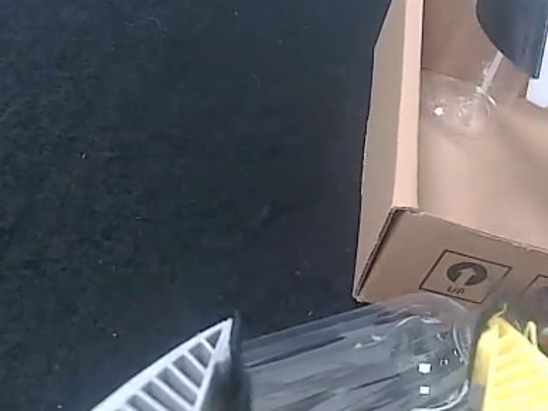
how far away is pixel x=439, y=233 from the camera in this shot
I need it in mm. About 194 mm
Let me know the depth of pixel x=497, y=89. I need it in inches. About 12.6 in
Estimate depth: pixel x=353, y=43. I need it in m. About 0.337 m
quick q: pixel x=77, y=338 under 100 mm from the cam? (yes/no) No
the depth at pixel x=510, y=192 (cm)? About 28.6 cm
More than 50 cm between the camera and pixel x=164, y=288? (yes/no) No
